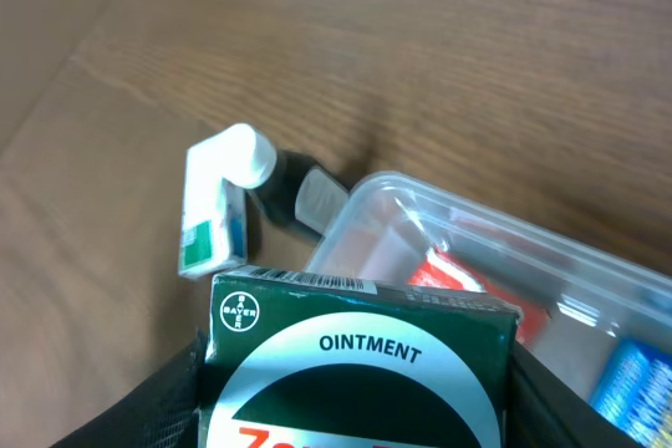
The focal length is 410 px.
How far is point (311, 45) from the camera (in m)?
0.383
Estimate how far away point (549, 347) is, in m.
0.218
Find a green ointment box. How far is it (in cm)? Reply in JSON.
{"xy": [356, 362], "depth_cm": 7.7}
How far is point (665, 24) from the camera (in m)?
0.250
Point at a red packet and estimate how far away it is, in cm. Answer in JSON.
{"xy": [442, 273], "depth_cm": 21.7}
